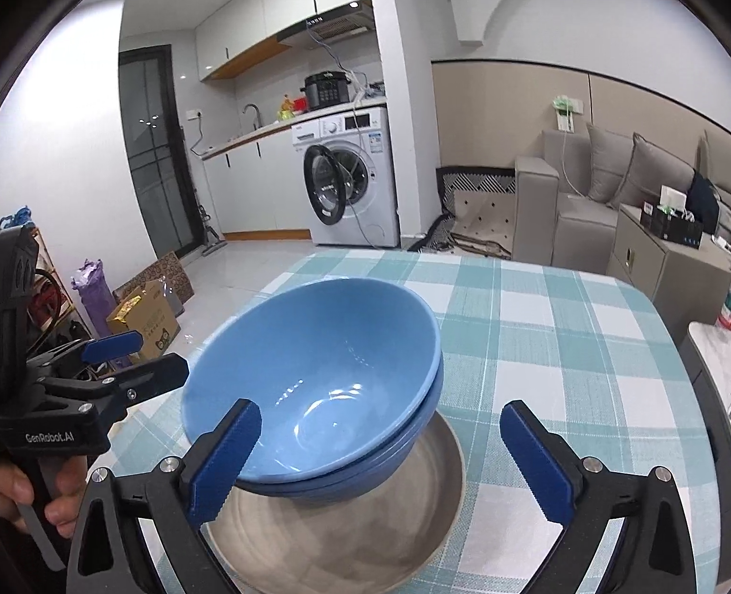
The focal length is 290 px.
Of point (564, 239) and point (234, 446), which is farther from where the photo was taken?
point (564, 239)

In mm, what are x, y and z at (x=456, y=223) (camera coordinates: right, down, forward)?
(636, -525, 1954)

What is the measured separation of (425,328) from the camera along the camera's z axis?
0.169 meters

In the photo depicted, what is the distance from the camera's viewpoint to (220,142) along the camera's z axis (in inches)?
89.54

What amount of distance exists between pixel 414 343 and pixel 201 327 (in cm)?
144.4

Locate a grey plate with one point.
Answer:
(367, 539)

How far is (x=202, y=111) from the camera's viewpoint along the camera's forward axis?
199.4 cm

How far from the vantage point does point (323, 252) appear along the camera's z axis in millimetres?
628

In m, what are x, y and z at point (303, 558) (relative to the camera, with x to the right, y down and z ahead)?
(-0.047, 0.178, 0.138)

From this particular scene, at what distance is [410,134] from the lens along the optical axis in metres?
1.349

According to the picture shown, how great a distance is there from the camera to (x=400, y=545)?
139 mm

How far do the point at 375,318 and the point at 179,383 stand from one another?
143 mm

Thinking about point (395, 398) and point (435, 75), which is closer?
point (395, 398)

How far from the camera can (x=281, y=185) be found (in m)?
1.956

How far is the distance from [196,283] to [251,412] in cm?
211.6

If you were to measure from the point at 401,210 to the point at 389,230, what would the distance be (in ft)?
0.452

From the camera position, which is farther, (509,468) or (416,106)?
(416,106)

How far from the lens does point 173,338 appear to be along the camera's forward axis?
1.261m
